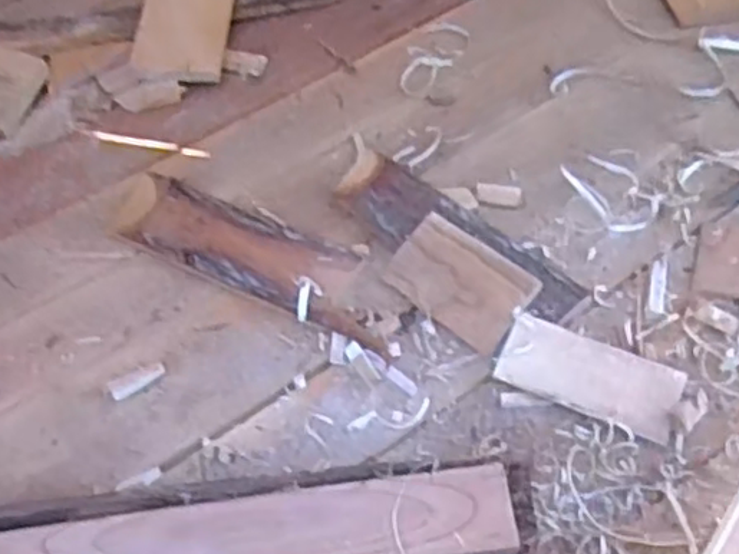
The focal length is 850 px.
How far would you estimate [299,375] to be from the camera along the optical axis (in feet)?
2.330

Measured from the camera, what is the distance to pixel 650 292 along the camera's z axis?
2.449ft

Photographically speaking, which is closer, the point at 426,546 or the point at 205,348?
the point at 426,546

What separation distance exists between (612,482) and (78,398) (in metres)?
0.437

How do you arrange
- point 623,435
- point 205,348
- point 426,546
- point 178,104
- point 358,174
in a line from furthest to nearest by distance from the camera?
point 178,104, point 358,174, point 205,348, point 623,435, point 426,546

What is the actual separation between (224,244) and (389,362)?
0.642ft

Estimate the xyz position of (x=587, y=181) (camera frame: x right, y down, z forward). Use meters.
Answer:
(0.208, -0.090, 0.839)

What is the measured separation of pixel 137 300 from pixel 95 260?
0.064 meters

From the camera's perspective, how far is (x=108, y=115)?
92.5 centimetres

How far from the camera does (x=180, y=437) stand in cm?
67.8

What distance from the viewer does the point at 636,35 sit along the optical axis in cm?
98.4

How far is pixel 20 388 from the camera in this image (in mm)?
716

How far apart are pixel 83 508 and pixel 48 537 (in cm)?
3.6

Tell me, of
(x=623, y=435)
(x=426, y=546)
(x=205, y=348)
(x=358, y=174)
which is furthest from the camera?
(x=358, y=174)

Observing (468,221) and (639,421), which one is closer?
(639,421)

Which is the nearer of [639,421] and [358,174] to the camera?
[639,421]

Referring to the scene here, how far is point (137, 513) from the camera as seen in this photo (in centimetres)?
58.6

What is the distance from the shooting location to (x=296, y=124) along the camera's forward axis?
912mm

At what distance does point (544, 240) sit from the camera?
0.791m

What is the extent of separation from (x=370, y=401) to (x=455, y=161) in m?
0.296

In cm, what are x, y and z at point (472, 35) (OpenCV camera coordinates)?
(11.4, -26.9, 99.0)

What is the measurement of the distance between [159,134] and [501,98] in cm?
36.3

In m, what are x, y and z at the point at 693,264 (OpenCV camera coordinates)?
(0.283, -0.009, 0.765)
